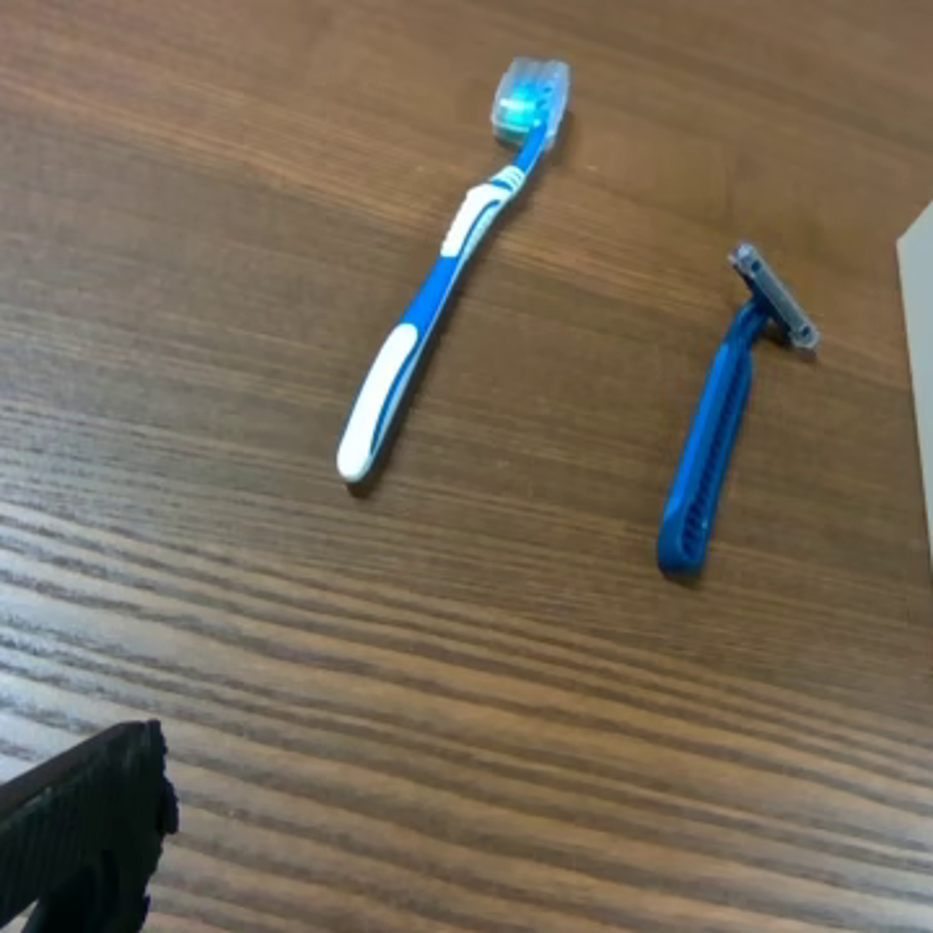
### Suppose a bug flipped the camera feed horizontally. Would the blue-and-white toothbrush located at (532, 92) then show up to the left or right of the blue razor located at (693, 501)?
Right.

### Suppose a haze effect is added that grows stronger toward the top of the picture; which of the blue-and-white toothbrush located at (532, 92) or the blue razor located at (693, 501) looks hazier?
The blue-and-white toothbrush.

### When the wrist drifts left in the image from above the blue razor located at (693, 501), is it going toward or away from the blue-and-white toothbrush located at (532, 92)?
Toward.

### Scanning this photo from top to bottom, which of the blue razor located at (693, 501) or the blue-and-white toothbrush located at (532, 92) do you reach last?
The blue razor.

